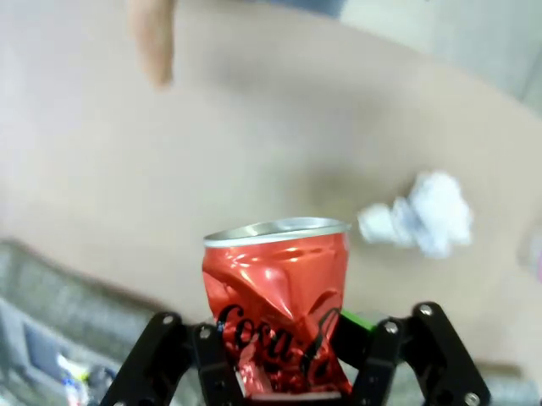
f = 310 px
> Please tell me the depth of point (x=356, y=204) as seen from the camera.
That's 21.4 centimeters.
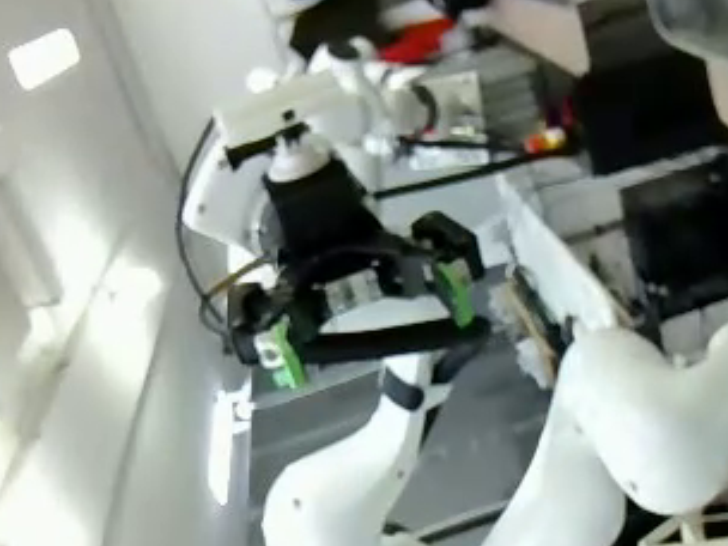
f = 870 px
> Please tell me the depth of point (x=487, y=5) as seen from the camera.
That's 233.5 centimeters.
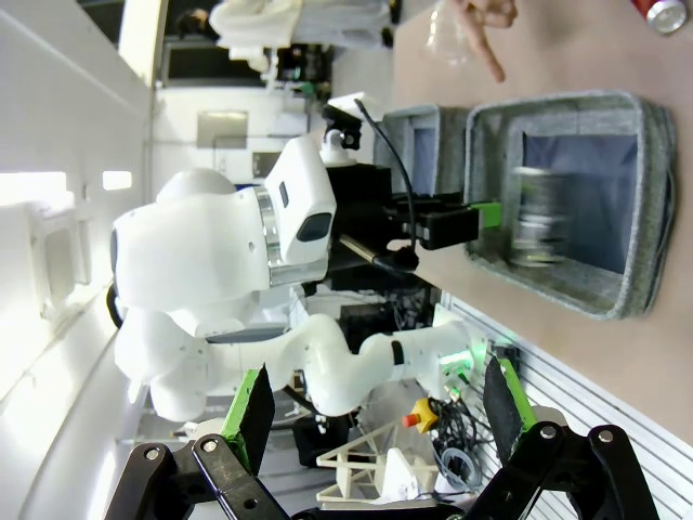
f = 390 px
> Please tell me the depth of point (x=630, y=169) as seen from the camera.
That's 33.9 centimeters.
